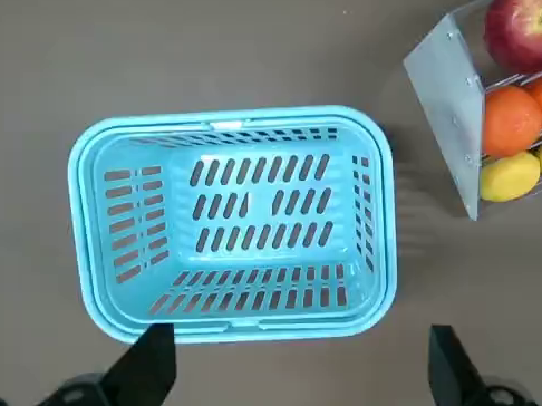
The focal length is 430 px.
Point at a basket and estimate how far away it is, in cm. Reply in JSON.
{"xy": [240, 224], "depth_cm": 61.0}
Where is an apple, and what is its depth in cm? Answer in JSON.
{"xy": [538, 20], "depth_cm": 33.6}
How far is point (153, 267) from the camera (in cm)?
54.7
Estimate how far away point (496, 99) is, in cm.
43.6
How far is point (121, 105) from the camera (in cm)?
59.5
